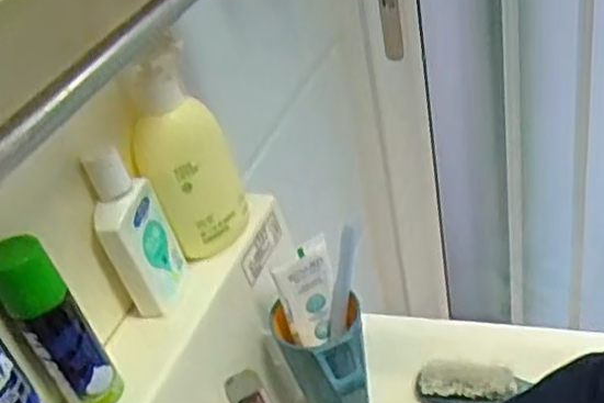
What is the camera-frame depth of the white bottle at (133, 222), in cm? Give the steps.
Edges: (91, 151), (171, 310)
Actual size across the view: about 12.6 cm
Size in pixels = sqrt((171 - 91)^2 + (310 - 151)^2) = 178 px
Focal length: about 750 px
Depth = focal length * actual size / size in pixels = 750 * 12.6 / 178 = 53.1 cm
